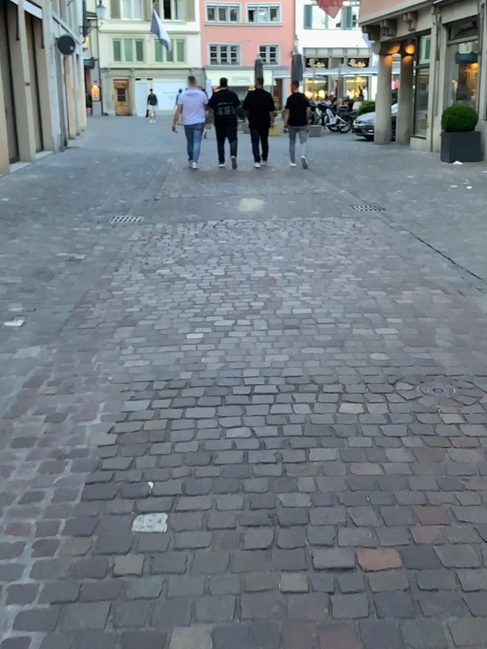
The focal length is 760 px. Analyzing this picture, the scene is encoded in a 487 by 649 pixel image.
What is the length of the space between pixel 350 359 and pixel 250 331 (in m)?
0.72

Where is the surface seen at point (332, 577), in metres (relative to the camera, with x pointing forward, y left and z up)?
(2.12, -0.24, -0.68)

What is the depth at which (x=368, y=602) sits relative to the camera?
2016 millimetres

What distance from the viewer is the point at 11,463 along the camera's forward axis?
287cm

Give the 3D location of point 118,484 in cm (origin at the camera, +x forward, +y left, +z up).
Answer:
(268, 43, -55)

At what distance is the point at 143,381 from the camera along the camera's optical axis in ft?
12.0

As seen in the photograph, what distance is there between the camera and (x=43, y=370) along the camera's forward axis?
3.84 meters

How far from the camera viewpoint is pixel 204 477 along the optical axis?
2.70 m

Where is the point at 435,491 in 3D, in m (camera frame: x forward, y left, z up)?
(2.56, -0.64, -0.55)

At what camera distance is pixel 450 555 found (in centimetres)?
221

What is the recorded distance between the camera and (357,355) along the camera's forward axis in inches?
155

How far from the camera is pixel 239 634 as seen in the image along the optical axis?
75.2 inches

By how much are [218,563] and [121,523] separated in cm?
39

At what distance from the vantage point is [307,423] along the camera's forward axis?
3.12 m
